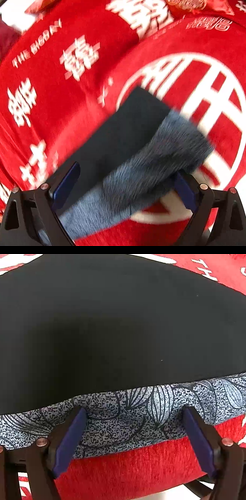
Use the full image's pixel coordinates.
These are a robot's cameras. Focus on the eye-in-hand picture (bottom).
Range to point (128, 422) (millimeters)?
120 mm

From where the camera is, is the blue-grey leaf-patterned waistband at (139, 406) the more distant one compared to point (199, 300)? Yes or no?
no

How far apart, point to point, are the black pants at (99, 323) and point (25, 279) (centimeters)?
10.3 cm

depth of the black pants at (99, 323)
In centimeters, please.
13.1 cm

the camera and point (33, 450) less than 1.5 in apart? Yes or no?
no

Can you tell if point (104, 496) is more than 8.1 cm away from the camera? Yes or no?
yes

